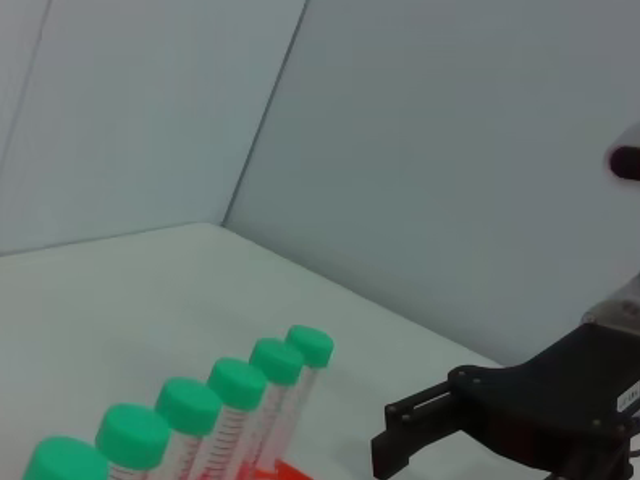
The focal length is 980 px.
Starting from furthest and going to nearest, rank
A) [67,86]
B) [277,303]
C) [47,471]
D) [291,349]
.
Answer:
[277,303] → [67,86] → [291,349] → [47,471]

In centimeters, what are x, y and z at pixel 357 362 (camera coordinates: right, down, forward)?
(3.0, 9.7, 77.6)

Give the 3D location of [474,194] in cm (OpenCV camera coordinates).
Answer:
(14.0, -4.1, 92.0)

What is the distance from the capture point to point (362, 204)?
95.7 centimetres

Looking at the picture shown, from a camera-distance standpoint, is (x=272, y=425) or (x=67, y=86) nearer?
(x=272, y=425)

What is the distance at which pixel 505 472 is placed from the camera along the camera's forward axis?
67.6 cm

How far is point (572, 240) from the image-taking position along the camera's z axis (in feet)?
2.94

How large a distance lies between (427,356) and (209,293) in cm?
20.7

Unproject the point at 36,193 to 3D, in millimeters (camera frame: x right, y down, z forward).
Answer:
(-200, -33, 686)

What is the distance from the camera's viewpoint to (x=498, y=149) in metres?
0.91

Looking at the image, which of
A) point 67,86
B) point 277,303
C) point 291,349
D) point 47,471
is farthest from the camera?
point 277,303

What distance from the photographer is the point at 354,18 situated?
93.8cm

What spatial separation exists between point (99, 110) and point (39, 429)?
30.1cm

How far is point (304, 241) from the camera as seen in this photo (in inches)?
38.61

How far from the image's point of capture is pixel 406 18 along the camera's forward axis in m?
0.92

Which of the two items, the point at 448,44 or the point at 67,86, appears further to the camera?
the point at 448,44

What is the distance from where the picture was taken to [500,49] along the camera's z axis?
2.946ft

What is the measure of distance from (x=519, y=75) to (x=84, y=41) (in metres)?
0.41

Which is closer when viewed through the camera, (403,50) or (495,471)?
(495,471)

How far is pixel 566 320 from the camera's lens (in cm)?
90.8

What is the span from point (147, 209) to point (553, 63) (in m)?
0.37

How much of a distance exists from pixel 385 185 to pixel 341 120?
7.5 cm

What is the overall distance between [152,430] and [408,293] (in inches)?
26.93
